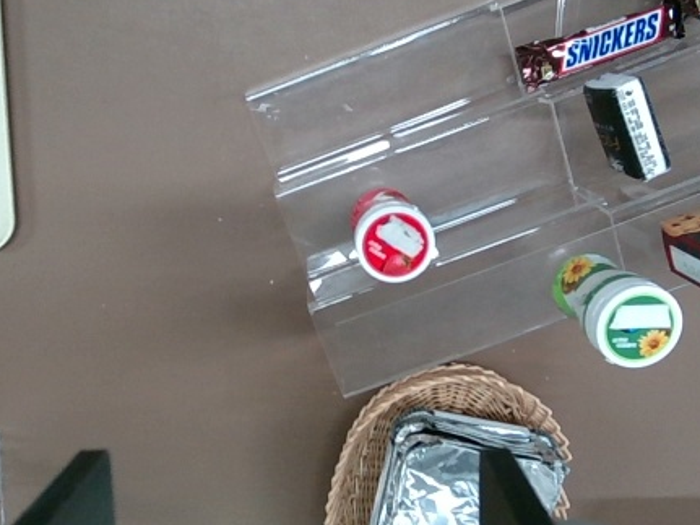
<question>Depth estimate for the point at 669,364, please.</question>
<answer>25.3 inches</answer>
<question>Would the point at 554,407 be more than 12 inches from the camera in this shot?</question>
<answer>yep</answer>
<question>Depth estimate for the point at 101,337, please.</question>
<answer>24.2 inches</answer>
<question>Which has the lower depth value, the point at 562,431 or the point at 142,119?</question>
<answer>the point at 142,119</answer>
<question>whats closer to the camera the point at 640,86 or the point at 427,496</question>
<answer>the point at 640,86</answer>
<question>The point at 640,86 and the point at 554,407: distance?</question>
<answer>13.4 inches</answer>
